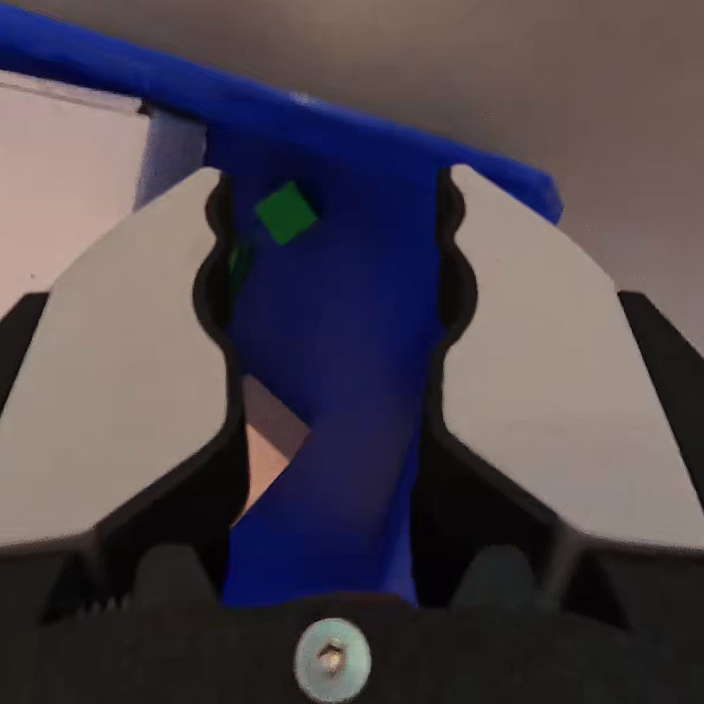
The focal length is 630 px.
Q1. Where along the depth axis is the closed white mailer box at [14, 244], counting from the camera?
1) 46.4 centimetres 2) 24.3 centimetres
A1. 2

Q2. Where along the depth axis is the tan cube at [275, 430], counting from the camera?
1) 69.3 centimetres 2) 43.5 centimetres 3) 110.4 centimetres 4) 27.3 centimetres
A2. 4

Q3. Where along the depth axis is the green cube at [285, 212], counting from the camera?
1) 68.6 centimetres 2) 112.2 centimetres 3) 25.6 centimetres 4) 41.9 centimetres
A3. 3

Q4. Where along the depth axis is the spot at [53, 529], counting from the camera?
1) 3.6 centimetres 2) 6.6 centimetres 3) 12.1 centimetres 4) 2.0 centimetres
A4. 2

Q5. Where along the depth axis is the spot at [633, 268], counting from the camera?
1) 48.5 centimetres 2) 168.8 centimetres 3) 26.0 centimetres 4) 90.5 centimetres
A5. 3

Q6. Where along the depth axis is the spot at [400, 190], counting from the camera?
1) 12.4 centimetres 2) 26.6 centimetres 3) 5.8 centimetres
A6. 2

